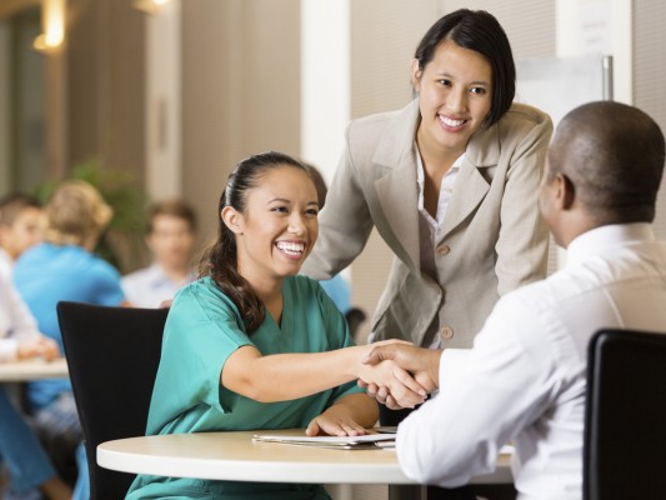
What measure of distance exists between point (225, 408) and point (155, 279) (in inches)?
268

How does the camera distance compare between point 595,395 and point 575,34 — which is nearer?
point 595,395

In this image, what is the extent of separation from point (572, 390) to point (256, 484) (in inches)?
45.8

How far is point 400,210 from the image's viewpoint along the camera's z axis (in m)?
4.52

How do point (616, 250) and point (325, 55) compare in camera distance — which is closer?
point (616, 250)

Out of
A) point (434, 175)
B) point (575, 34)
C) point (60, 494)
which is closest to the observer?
point (434, 175)

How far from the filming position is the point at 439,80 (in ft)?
13.7

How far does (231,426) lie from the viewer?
373cm

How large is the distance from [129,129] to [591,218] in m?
12.2

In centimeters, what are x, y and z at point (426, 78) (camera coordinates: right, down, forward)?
(21, -38, 425)

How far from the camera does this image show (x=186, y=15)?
13.2 meters

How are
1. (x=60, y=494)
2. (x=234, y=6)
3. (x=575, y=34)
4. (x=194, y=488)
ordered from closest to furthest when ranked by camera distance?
(x=194, y=488) → (x=575, y=34) → (x=60, y=494) → (x=234, y=6)

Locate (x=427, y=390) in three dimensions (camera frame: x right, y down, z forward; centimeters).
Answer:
(17, 25, 344)

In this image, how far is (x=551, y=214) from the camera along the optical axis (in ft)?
9.38

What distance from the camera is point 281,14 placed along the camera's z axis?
10.9 m

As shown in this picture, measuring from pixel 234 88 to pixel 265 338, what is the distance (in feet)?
27.0

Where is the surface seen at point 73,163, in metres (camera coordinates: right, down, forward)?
(-2.29, -0.77, 16.86)

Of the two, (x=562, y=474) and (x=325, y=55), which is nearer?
(x=562, y=474)

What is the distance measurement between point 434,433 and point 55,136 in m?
14.9

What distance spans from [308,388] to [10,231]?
7756mm

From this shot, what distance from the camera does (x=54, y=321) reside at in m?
8.27

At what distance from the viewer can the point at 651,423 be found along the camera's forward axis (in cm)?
247

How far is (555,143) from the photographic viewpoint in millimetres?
2867
